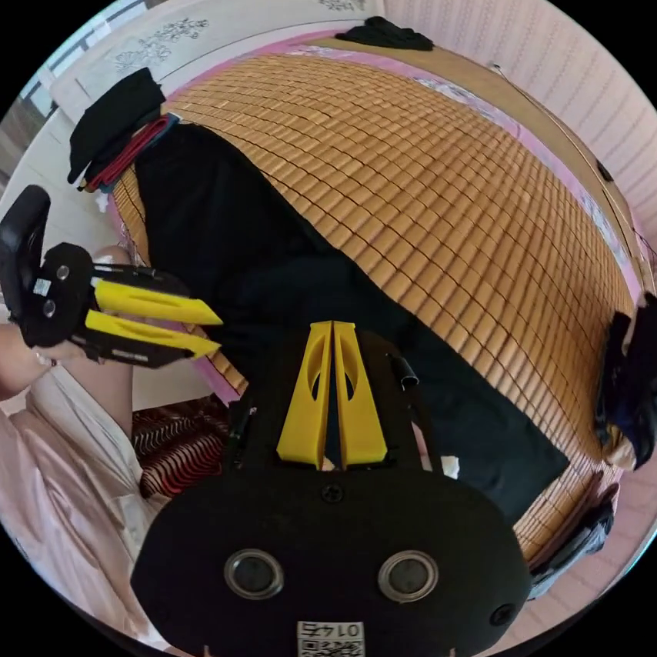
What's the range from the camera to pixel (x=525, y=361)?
0.236 m.

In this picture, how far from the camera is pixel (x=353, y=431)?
0.065 m.

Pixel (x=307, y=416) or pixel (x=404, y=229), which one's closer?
Pixel (x=307, y=416).

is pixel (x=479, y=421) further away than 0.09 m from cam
Yes.

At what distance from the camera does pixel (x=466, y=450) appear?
0.221 m.

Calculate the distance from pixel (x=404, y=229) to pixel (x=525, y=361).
0.265 m.

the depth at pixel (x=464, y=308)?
0.251 m.

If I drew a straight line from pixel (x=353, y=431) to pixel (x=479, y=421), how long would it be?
0.264 m.

